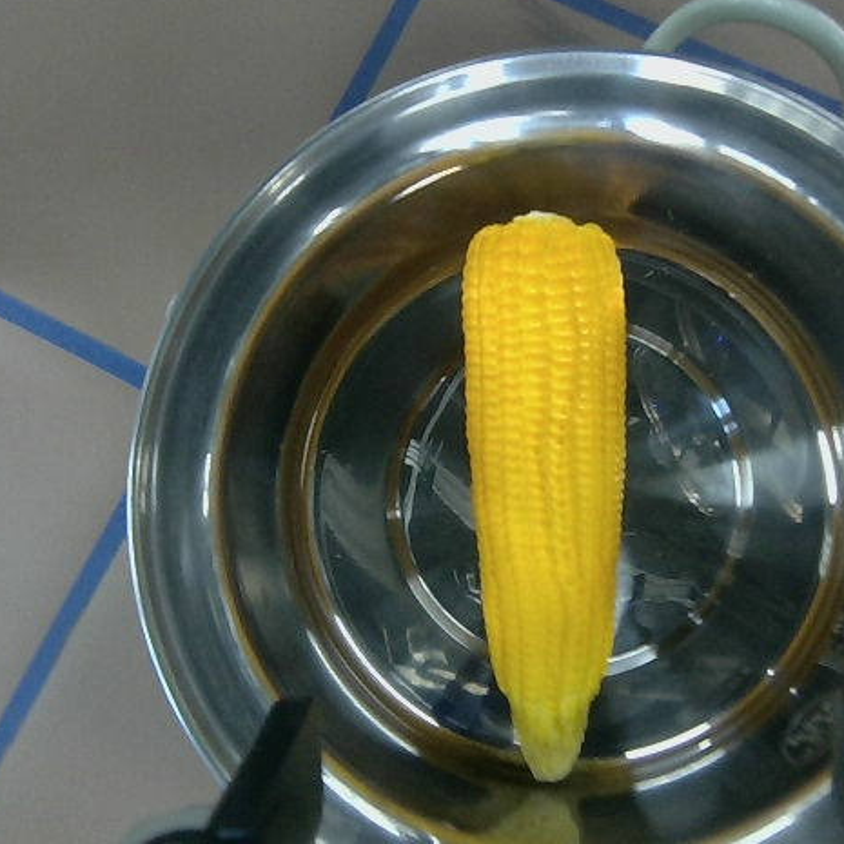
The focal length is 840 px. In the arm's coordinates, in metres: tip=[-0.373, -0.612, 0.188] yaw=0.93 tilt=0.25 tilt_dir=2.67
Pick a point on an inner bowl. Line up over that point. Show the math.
Inner bowl: pixel (835, 489)
Going straight down, the gripper lands at: (559, 644)
Error right in the picture ≈ 0.093 m
Error up in the picture ≈ 0.047 m
Picture right, in the arm's axes = (cos(yaw), sin(yaw)) = (cos(0.93), sin(0.93)) = (0.598, 0.802)
Picture up, in the arm's axes = (-sin(yaw), cos(yaw)) = (-0.802, 0.598)
Move = error right * picture right + error up * picture up = 0.093 * (0.598, 0.802) + 0.047 * (-0.802, 0.598) = (0.018, 0.103) m
Goal = tip + move = (-0.373, -0.612) + (0.018, 0.103) = (-0.355, -0.509) m
Length of the move = sqrt(0.018^2 + 0.103^2) = 0.105 m
Lined up before the move (within 0.02 m)? 0.105 >= 0.02, so no
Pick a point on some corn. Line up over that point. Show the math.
Corn: pixel (545, 325)
Going straight down, the gripper lands at: (559, 644)
Error right in the picture ≈ -0.002 m
Error up in the picture ≈ 0.098 m
Picture right, in the arm's axes = (cos(yaw), sin(yaw)) = (cos(0.93), sin(0.93)) = (0.598, 0.802)
Picture up, in the arm's axes = (-sin(yaw), cos(yaw)) = (-0.802, 0.598)
Move = error right * picture right + error up * picture up = -0.002 * (0.598, 0.802) + 0.098 * (-0.802, 0.598) = (-0.080, 0.057) m
Goal = tip + move = (-0.373, -0.612) + (-0.080, 0.057) = (-0.453, -0.555) m
Length of the move = sqrt((-0.080)^2 + 0.057^2) = 0.098 m
Lined up before the move (within 0.02 m)? 0.098 >= 0.02, so no
